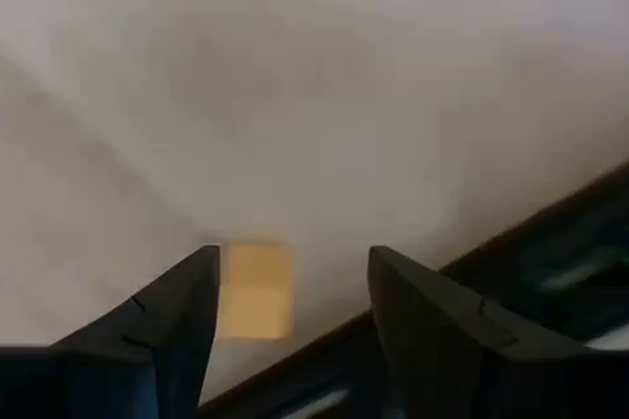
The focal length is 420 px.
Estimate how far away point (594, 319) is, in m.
0.19
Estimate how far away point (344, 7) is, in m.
0.15
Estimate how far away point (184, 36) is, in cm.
15.1
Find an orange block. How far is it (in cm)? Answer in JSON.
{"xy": [258, 292], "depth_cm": 17.4}
